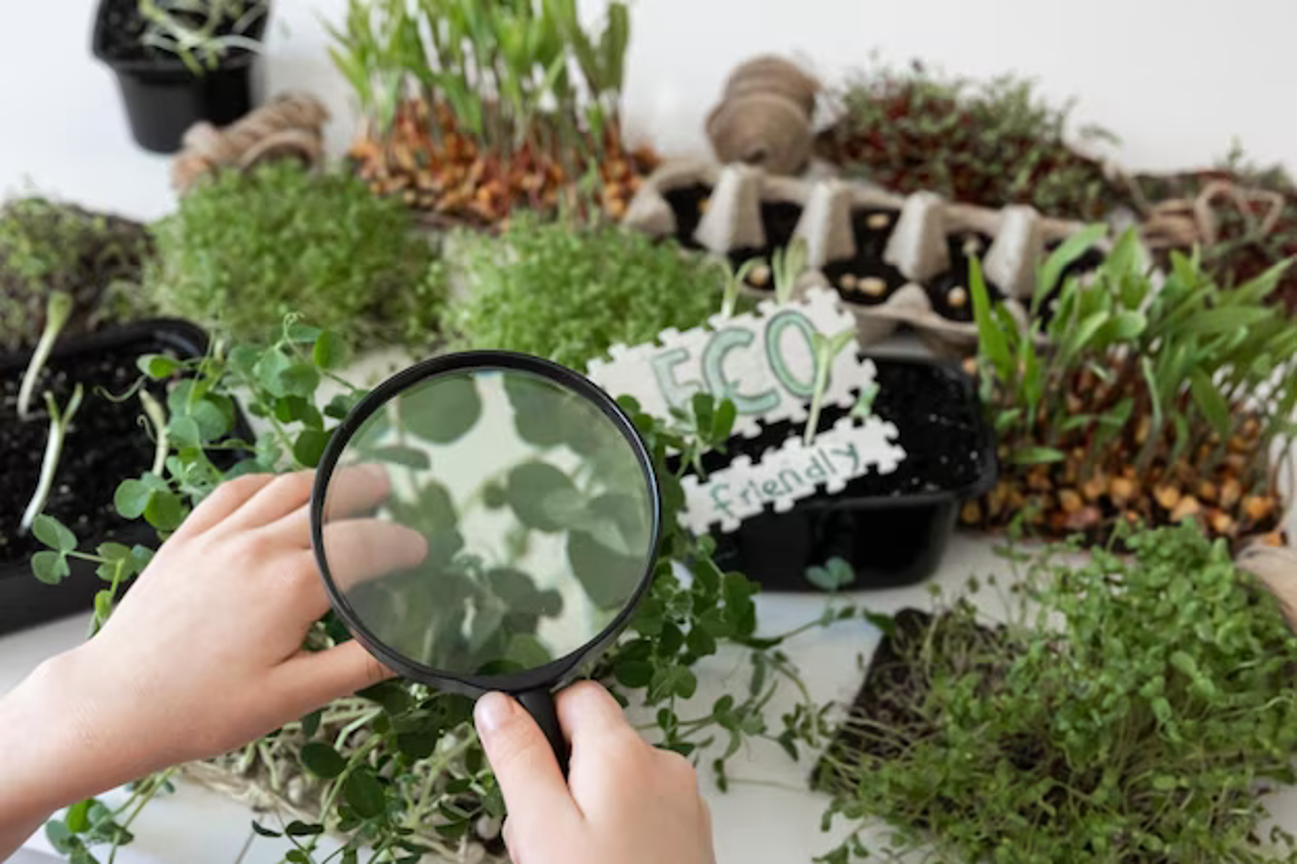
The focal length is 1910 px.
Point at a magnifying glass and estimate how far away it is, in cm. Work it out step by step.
Pixel: (485, 525)
Edges: (419, 363), (564, 769)
Size in pixels = sqrt((564 - 419)**2 + (769 - 363)**2) = 431 px
Real size ~ 12.9 cm
Depth = focal length * real size / size in pixels = 1910 * 12.9 / 431 = 57.2 cm
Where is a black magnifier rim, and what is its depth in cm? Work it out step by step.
Pixel: (460, 367)
Edges: (477, 690), (481, 351)
Size in pixels = sqrt((481 - 477)**2 + (690 - 351)**2) = 339 px
Real size ~ 9.9 cm
Depth = focal length * real size / size in pixels = 1910 * 9.9 / 339 = 55.8 cm
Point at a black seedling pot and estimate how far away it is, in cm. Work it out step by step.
Pixel: (875, 502)
Edges: (753, 579), (981, 413)
Size in pixels = sqrt((981 - 753)**2 + (579 - 413)**2) = 282 px
Real size ~ 11.3 cm
Depth = focal length * real size / size in pixels = 1910 * 11.3 / 282 = 76.5 cm
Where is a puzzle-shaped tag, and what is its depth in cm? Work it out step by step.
Pixel: (742, 363)
Edges: (593, 380), (856, 351)
Size in pixels = sqrt((856 - 593)**2 + (380 - 351)**2) = 265 px
Real size ~ 10.6 cm
Depth = focal length * real size / size in pixels = 1910 * 10.6 / 265 = 76.4 cm
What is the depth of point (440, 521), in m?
0.576
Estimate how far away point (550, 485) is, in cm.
58.4
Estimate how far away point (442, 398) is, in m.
0.576
